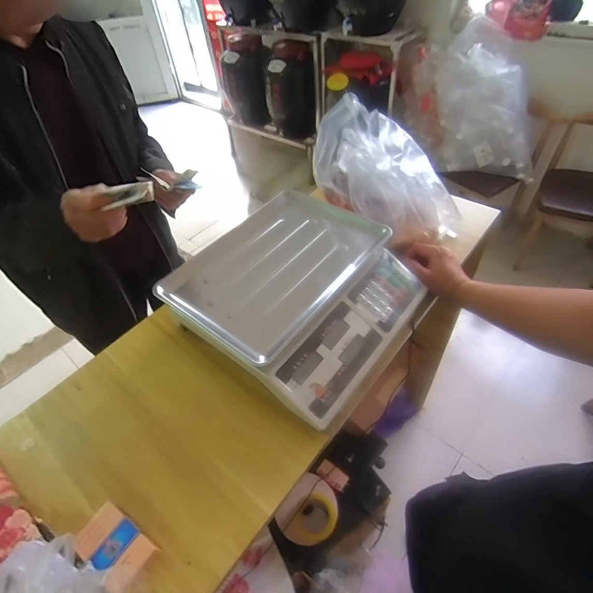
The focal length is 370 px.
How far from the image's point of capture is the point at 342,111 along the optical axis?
616 millimetres

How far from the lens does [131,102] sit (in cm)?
84.5

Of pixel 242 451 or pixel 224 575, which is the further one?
pixel 242 451

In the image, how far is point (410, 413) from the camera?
4.832 ft

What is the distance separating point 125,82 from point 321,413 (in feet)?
2.779

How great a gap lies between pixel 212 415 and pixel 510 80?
6.547 feet

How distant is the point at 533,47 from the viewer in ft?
5.542

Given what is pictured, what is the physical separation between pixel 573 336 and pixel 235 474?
1.487ft

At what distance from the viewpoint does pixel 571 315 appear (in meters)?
0.441

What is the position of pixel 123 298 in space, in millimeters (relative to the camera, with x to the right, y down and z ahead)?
(-421, 6, 888)

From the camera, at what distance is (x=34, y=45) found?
24.50 inches

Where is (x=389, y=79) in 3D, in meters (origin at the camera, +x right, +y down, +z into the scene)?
(0.516, -1.206, 2.029)

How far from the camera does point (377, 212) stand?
652 mm

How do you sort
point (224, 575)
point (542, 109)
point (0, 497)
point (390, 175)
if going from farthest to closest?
point (542, 109) > point (390, 175) > point (0, 497) > point (224, 575)

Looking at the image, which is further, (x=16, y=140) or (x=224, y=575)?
(x=16, y=140)

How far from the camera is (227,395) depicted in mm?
563

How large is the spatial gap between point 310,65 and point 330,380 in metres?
2.284

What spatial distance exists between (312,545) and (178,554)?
706mm

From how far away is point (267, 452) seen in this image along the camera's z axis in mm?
502

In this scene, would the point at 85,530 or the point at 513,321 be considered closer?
the point at 85,530

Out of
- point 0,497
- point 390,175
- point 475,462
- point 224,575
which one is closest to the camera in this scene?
point 224,575

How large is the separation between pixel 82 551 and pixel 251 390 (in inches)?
10.68

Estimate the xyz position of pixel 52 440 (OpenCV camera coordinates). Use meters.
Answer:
(-0.356, 0.210, 0.533)
